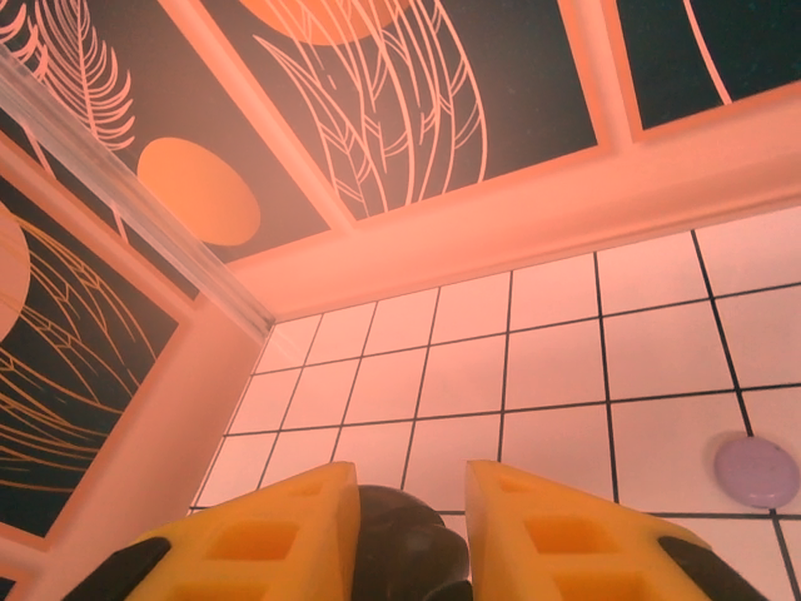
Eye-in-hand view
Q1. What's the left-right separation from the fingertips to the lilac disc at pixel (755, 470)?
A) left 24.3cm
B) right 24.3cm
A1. B) right 24.3cm

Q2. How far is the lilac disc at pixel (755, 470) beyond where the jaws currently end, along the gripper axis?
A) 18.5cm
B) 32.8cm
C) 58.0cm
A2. A) 18.5cm

